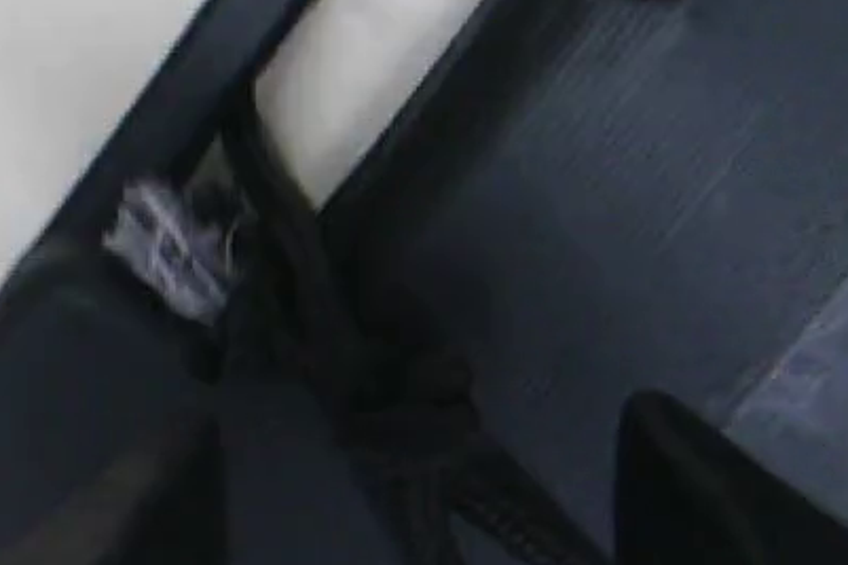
End to end, the frayed tuft @ x=161, y=242 spans about 2.2 cm.
The distance from the camera to the frayed tuft @ x=161, y=242 comes out to 15.9 cm.
A grasp on the frayed tuft @ x=161, y=242 requires a jaw opening of about 1.3 cm.
